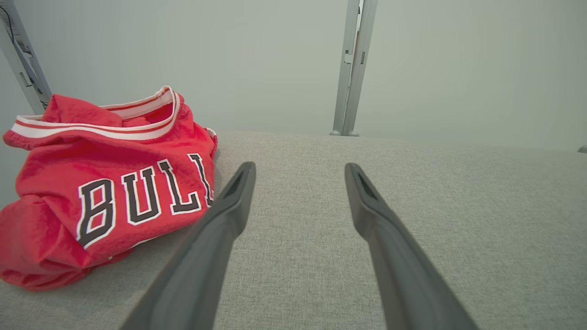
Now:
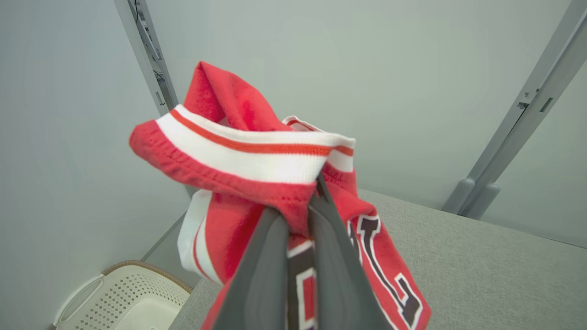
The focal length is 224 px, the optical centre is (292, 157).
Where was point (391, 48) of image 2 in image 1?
[247, 29]
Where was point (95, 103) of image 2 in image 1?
out of view
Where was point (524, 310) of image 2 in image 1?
[336, 160]
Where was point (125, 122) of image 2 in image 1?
out of view
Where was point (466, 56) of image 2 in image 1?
[300, 29]
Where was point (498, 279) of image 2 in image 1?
[321, 151]
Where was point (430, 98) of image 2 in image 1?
[287, 66]
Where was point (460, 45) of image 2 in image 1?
[293, 21]
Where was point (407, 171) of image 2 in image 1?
[291, 134]
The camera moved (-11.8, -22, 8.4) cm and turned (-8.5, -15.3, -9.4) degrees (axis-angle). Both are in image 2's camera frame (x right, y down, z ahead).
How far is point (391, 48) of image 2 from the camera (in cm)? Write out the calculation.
Match in image 1: (247, 29)
Lens distortion: small
Without the rotation = (247, 29) rotated by (8.5, 15.3, 9.4) degrees = (332, -20)
Parallax in y = -20 - 48 = -68 px
Pixels from centre = -20 - 157 = -177 px
Depth = (focal length * move down - pixels from centre * move ahead) / parallax = (224 * (-22) - (-177) * 8.4) / (-68) = (-4928 - (-1486.8)) / (-68) = -3441.2 / (-68) = 50.6 cm
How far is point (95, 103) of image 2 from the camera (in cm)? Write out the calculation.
Match in image 1: out of view, so can't triangulate
Estimated depth ~ 40.9 cm
